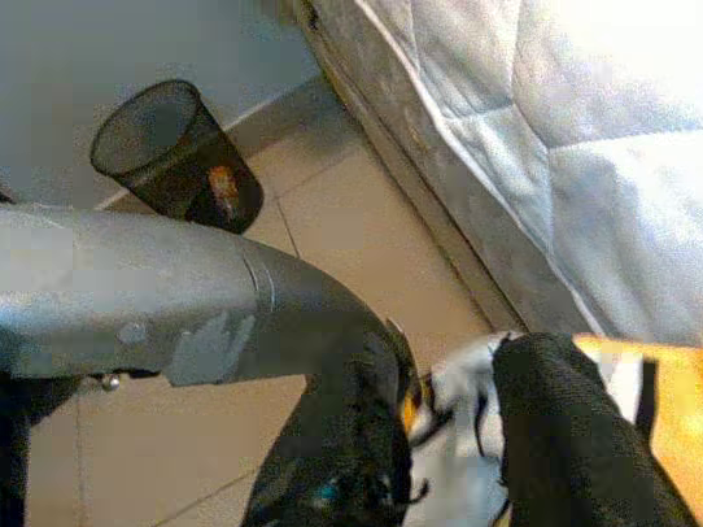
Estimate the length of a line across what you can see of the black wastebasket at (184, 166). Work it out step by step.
Real size ≈ 20.5 cm
Edges: (138, 198), (228, 136)
Size in the image = √((228 - 138)² + (198 - 136)²) = 109 px
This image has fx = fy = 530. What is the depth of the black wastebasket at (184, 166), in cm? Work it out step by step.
Depth = focal length · real size / size in the image = 530 · 20.5 / 109 = 99.7 cm
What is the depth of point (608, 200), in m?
0.233
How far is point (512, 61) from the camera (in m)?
0.275
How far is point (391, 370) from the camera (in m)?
0.086
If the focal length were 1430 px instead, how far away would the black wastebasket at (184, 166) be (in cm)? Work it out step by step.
Depth = focal length · real size / size in the image = 1430 · 20.5 / 109 = 268.9 cm
